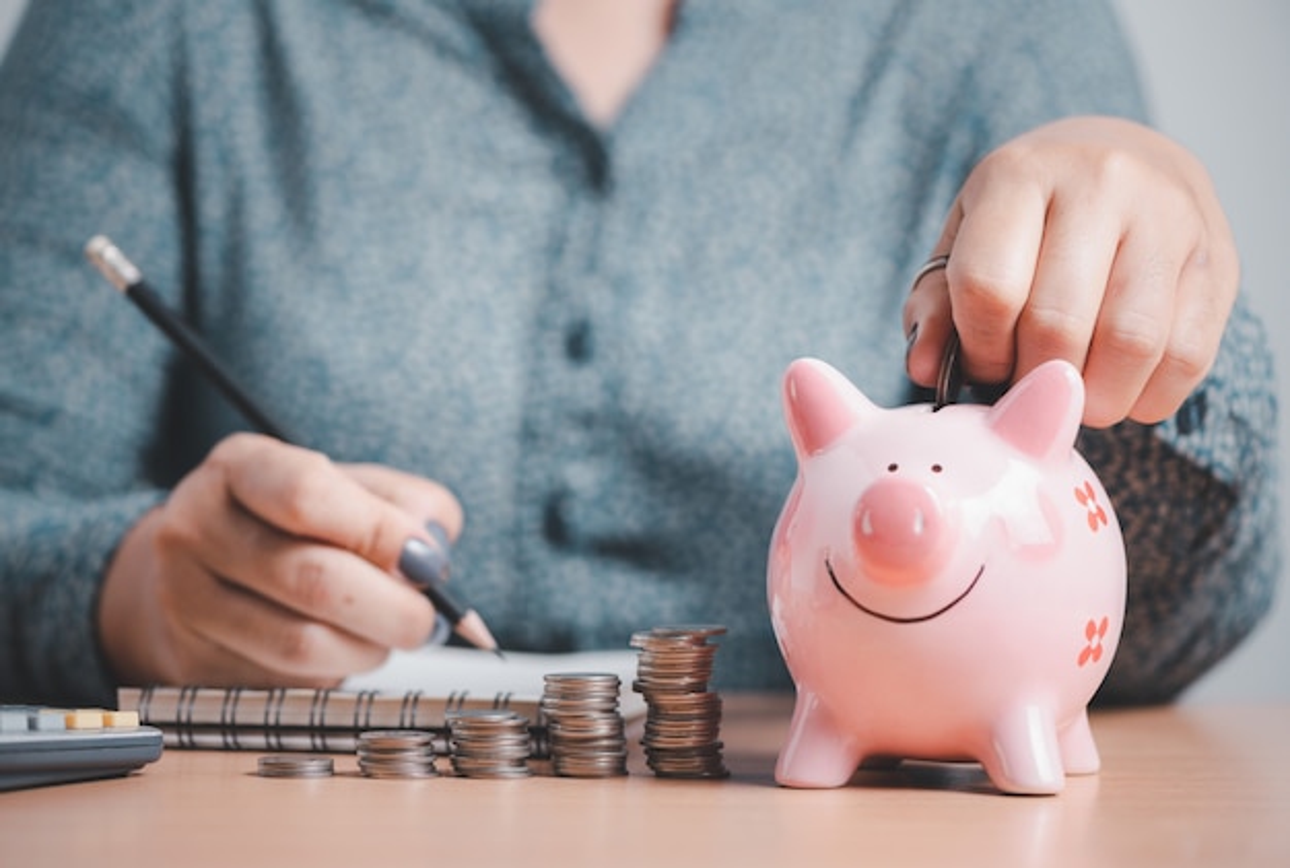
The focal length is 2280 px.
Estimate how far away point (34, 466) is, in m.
0.992
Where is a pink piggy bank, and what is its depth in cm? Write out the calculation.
Pixel: (942, 582)
Endpoints: (926, 405), (959, 759)
Apparent size = √((959 − 926)² + (759 − 405)²) = 356 px
True size ≈ 9.5 cm
Depth = focal length × true size / apparent size = 2280 × 9.5 / 356 = 60.8 cm
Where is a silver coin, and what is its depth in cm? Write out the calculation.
Pixel: (295, 765)
Endpoints: (256, 765), (334, 765)
Apparent size = 334 − 256 = 78 px
True size ≈ 2.2 cm
Depth = focal length × true size / apparent size = 2280 × 2.2 / 78 = 64.3 cm
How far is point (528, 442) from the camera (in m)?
1.031
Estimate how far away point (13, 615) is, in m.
0.903
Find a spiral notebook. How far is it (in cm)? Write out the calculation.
Pixel: (369, 702)
Endpoints: (118, 706), (633, 673)
Apparent size = √((633 − 118)² + (706 − 673)²) = 516 px
True size ≈ 16.1 cm
Depth = focal length × true size / apparent size = 2280 × 16.1 / 516 = 71.1 cm
